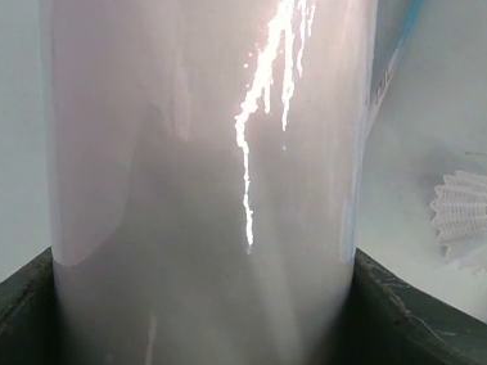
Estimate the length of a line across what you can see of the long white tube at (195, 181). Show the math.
Actual size: about 5.5 cm
Opposite edges: (52, 181), (357, 181)
Size in pixels = 357 - 52 = 305 px
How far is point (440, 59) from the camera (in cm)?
40.1
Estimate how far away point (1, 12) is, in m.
0.410
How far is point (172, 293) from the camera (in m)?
0.091
